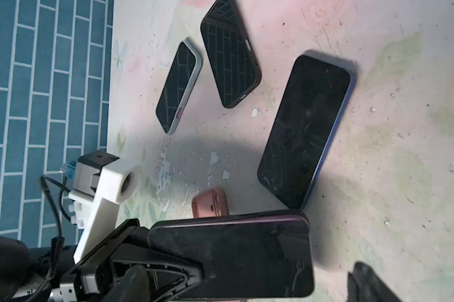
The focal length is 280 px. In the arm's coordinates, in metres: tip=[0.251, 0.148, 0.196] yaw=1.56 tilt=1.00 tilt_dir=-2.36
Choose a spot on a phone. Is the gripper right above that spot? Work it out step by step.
Phone: at (235, 259)
Going straight down, the gripper lands at: (414, 217)
Offset right in the image ≈ -0.111 m
Offset up in the image ≈ -0.034 m
Image right, in the arm's axes = (cos(yaw), sin(yaw)) = (cos(1.56), sin(1.56)) = (0.011, 1.000)
Image up, in the arm's axes = (-sin(yaw), cos(yaw)) = (-1.000, 0.011)
Move = offset right · image right + offset up · image up = -0.111 · (0.011, 1.000) + (-0.034) · (-1.000, 0.011) = (0.033, -0.111) m
Target = tip + move = (0.251, 0.148) + (0.033, -0.111) = (0.284, 0.037) m
Distance to move = √(0.033² + (-0.111)²) = 0.116 m
Lined up (within 0.02 m)? 0.116 ≥ 0.02, so no
